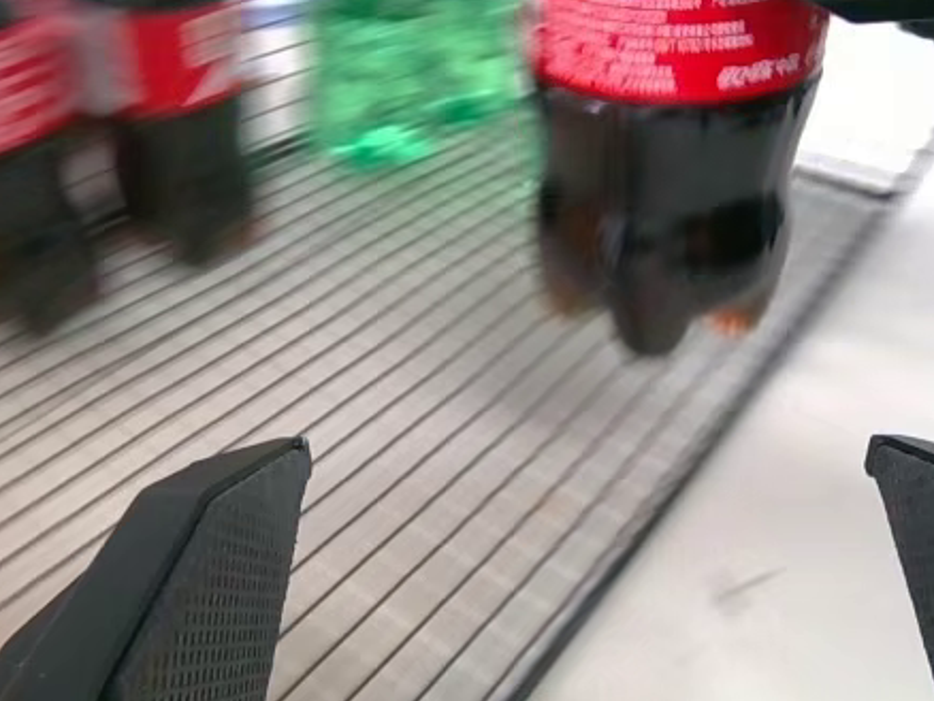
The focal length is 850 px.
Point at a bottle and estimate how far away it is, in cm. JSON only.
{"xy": [677, 67], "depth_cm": 16.0}
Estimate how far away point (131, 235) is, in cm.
32.6
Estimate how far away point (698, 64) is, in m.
0.16
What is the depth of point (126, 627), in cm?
6.3
